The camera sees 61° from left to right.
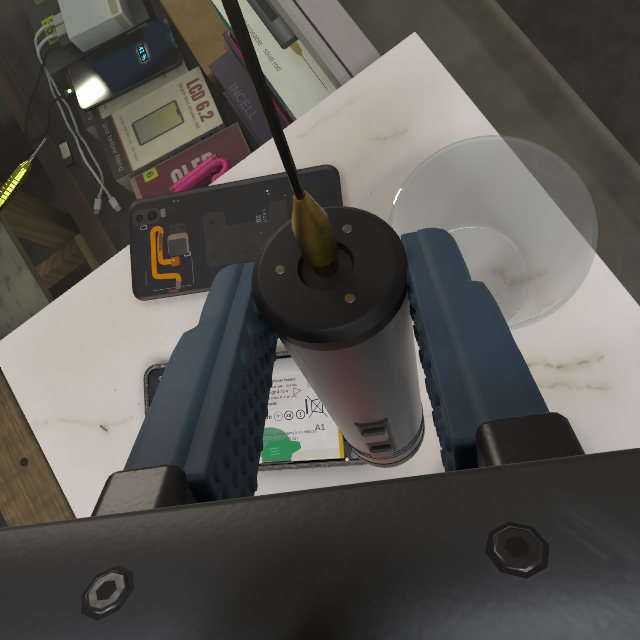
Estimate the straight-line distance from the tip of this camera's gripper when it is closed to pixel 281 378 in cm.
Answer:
23.3

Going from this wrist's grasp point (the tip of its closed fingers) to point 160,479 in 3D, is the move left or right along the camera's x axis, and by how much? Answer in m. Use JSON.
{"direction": "left", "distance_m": 0.023}

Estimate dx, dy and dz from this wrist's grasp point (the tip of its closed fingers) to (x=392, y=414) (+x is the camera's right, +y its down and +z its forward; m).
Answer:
(0.016, 0.034, 0.027)

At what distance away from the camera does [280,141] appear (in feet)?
0.24

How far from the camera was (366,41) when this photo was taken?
378 millimetres

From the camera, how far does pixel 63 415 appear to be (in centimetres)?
38.3

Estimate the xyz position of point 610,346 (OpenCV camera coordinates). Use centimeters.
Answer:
(17.0, 1.6, 31.7)

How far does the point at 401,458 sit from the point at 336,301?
11.4 cm

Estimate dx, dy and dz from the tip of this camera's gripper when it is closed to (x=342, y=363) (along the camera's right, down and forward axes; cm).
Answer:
(0.1, 1.7, -1.2)

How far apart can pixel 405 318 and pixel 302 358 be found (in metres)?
0.02

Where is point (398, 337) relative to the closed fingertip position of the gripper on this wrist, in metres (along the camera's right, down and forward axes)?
(0.013, 0.012, -0.008)

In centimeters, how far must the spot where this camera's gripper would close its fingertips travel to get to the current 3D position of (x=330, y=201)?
24.9

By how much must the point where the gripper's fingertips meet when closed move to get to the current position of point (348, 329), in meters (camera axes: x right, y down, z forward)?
(0.001, 0.010, -0.023)

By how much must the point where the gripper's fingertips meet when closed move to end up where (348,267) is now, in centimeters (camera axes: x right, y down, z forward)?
(0.2, -0.2, -1.7)

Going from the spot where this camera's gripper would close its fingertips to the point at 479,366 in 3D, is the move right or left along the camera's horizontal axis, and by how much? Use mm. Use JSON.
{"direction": "right", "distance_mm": 18}

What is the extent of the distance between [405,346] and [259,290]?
0.121 ft

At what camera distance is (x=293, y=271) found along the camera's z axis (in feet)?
0.34

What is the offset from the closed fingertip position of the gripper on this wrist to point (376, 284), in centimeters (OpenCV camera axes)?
(0.7, 0.2, -2.1)

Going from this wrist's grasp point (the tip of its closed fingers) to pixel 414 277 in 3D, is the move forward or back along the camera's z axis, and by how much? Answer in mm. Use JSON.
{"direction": "back", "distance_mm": 23}

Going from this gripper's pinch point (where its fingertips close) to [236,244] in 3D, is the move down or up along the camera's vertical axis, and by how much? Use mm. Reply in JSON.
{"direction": "up", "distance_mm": 43}
